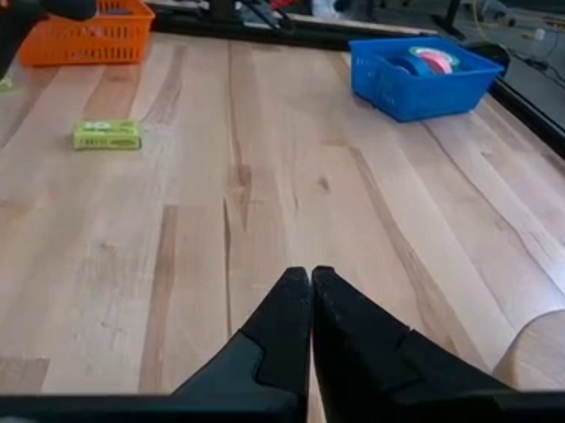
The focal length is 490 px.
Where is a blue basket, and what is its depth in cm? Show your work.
Pixel: (425, 76)
Endpoints: (351, 82), (498, 75)
Span in pixels = sqrt((498 - 351)^2 + (82 - 75)^2) = 147 px
True span ≈ 16.3 cm
Distance from the camera = focal length * true span / span in pixels = 490 * 16.3 / 147 = 54.3 cm
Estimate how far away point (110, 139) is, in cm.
40.0
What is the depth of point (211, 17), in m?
0.691
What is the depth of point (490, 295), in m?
0.320
